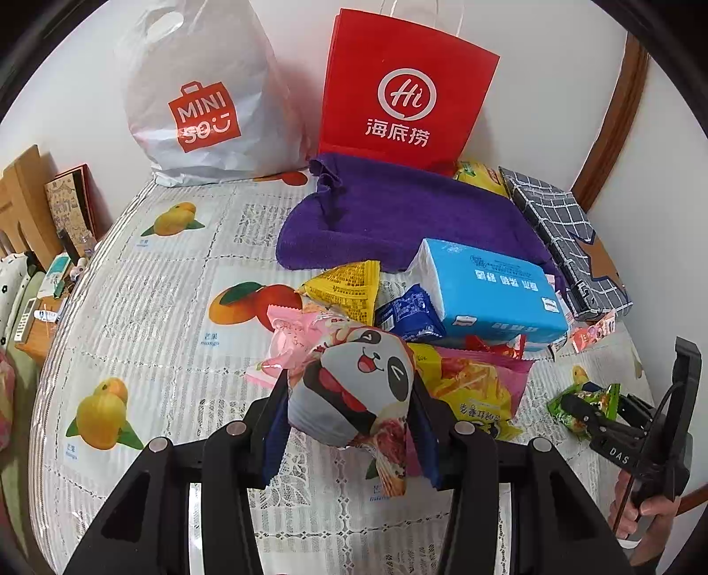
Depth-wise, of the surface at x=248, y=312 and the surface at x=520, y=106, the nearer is the surface at x=248, y=312.
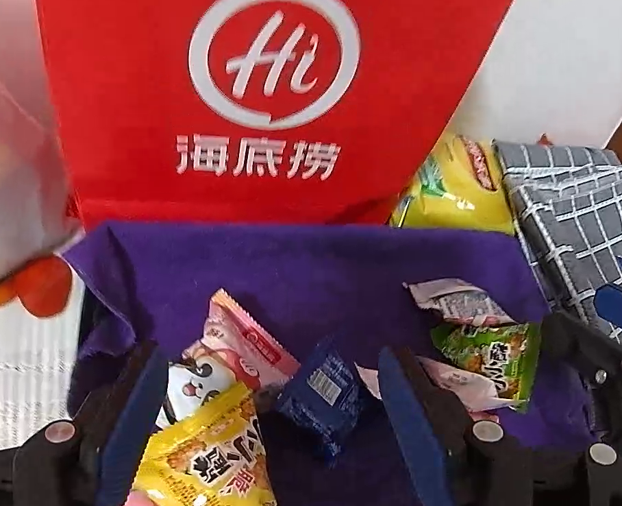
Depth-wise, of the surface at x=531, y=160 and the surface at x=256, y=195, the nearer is the surface at x=256, y=195.
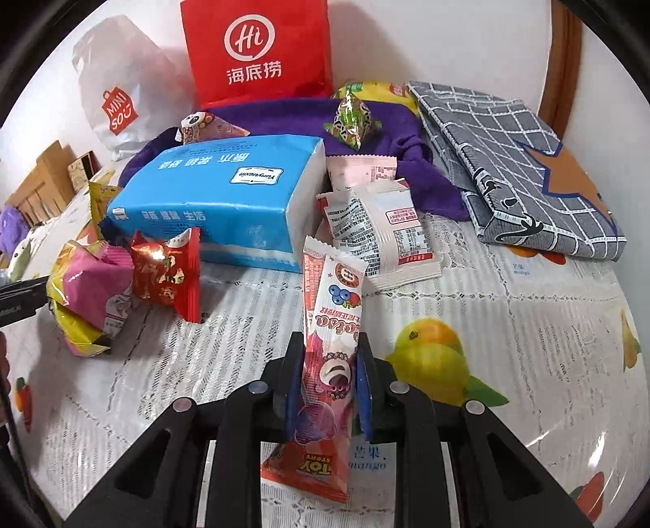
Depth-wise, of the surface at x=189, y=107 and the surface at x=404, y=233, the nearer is the surface at x=404, y=233.
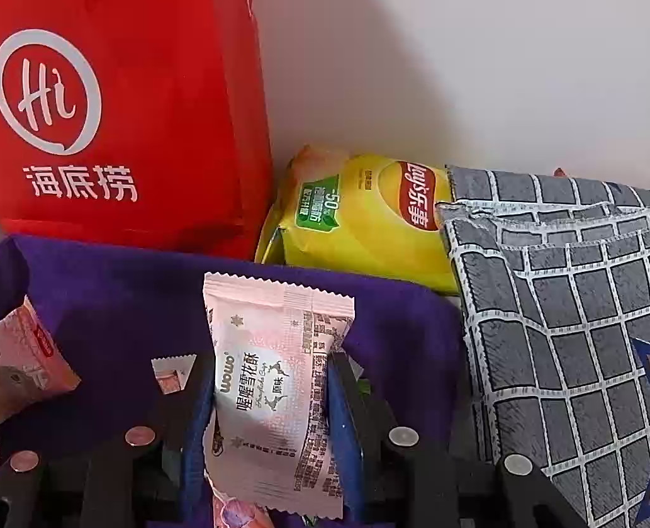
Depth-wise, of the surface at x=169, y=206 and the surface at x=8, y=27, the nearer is the surface at x=8, y=27.
